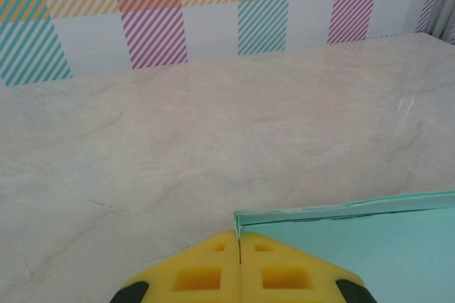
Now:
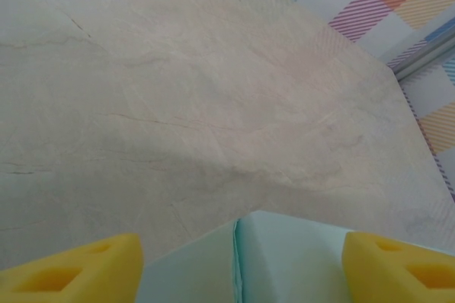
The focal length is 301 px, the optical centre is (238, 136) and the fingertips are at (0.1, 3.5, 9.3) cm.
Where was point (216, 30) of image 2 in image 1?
[216, 128]
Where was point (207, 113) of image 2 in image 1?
[233, 209]
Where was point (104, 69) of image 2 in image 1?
[130, 226]
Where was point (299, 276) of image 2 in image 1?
out of view
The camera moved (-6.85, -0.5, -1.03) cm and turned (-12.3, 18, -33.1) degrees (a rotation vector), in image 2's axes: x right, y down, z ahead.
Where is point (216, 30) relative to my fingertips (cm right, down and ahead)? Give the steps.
Same point in image 1: (216, 128)
Lens distortion: small
Without the rotation = (216, 128) rotated by (12.3, -18, 33.1) degrees = (147, 21)
Disparity in x = 147 - 216 = -69 px
Pixels from centre = 147 - 238 = -91 px
Depth = (focal length * move right - pixels from centre * move ahead) / disparity = (301 * (-6.85) - (-91) * (-1.03)) / (-69) = (-2061.85 - 93.73) / (-69) = -2155.58 / (-69) = 31.2 cm
Right of the camera = (x - centre x) * depth / focal length = (216 - 238) * 31.2 / 301 = -2.3 cm
Down from the camera = (y - centre y) * depth / focal length = (30 - 136) * 31.2 / 301 = -11.0 cm
From the fingertips = (right, down, depth) - fingertips = (-2.3, -11.0, 31.2) - (0.1, 3.5, 9.3) = (-2.4, -14.5, 21.9) cm
Between the fingers? no
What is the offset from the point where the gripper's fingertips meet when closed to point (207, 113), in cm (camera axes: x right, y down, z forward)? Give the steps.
Same point in image 1: (233, 209)
Lens distortion: small
Without the rotation = (233, 209) rotated by (12.3, -18, 33.1) degrees = (118, 106)
Disparity in x = 118 - 207 = -89 px
Pixels from centre = 118 - 238 = -120 px
Depth = (focal length * move right - pixels from centre * move ahead) / disparity = (301 * (-6.85) - (-120) * (-1.03)) / (-89) = (-2061.85 - 123.6) / (-89) = -2185.45 / (-89) = 24.6 cm
Right of the camera = (x - centre x) * depth / focal length = (207 - 238) * 24.6 / 301 = -2.5 cm
Down from the camera = (y - centre y) * depth / focal length = (113 - 136) * 24.6 / 301 = -1.9 cm
From the fingertips = (right, down, depth) - fingertips = (-2.5, -1.9, 24.6) - (0.1, 3.5, 9.3) = (-2.6, -5.4, 15.3) cm
Between the fingers? no
